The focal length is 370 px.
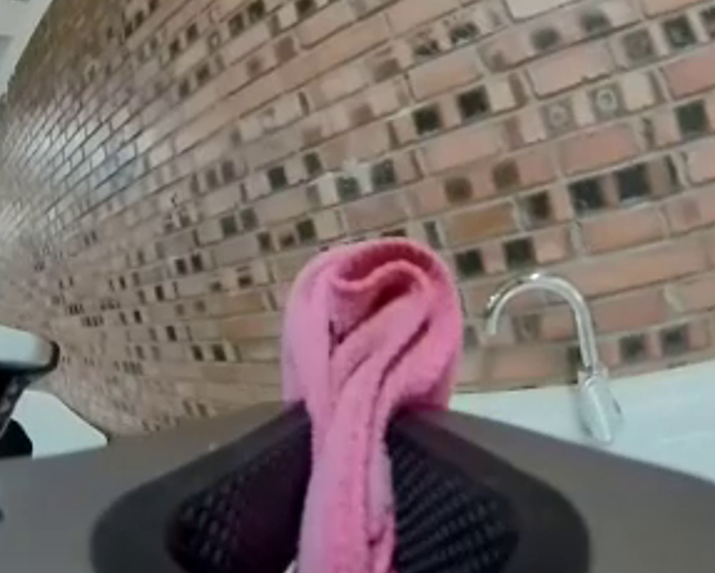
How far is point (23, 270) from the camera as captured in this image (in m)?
1.81

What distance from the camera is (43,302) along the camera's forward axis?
1.69 meters

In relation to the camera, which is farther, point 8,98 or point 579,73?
point 8,98

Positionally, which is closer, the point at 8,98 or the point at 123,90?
the point at 123,90

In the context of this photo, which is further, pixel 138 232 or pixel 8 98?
pixel 8 98

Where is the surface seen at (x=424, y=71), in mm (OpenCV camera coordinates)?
(114, -347, 540)

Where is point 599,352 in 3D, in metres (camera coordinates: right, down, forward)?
(0.377, 0.116, 0.546)

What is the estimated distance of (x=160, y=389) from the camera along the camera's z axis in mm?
1193

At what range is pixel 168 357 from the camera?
3.663ft

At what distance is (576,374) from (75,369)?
204.3 cm

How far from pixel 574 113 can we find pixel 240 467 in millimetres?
588

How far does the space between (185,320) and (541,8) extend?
1.09m

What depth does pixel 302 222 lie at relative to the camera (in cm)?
73.6

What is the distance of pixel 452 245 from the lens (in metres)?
0.61

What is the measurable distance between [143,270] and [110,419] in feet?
3.00

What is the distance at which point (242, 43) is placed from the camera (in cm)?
68.8

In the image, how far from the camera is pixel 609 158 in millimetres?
460

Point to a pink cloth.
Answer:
(364, 347)
